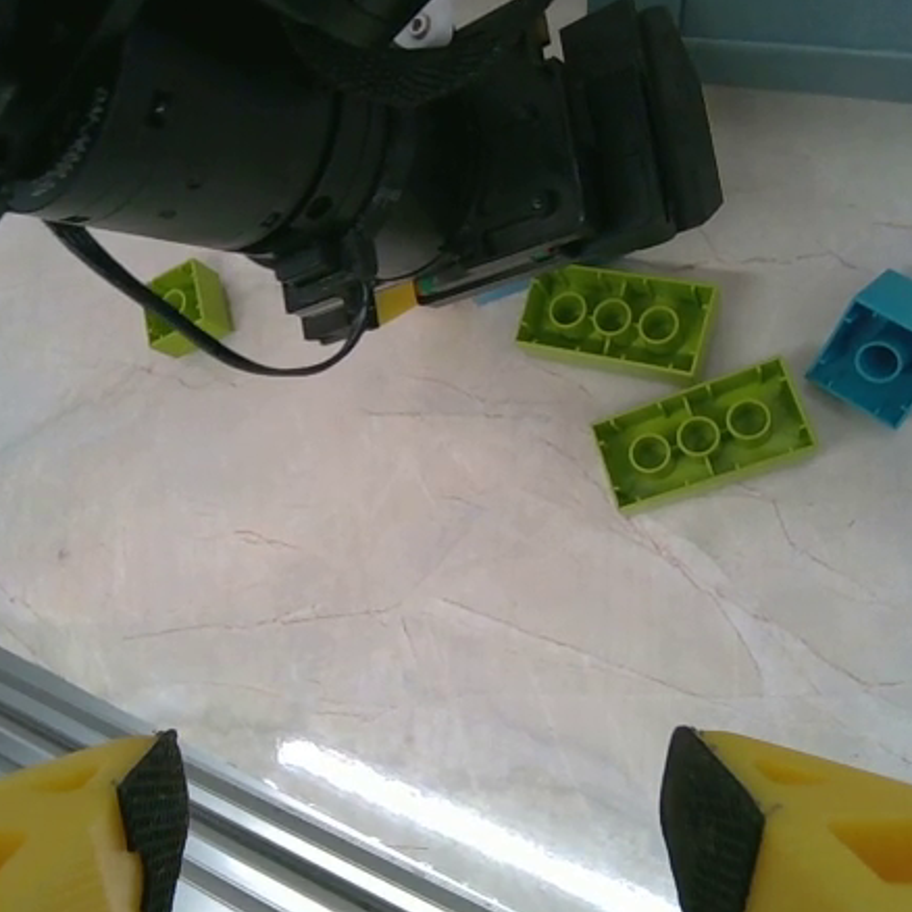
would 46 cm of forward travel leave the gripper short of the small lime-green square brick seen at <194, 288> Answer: nope
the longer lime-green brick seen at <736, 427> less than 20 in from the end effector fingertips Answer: yep
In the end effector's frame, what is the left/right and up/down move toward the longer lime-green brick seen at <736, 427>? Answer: 10.3 cm right; 3.2 cm down
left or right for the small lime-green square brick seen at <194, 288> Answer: left
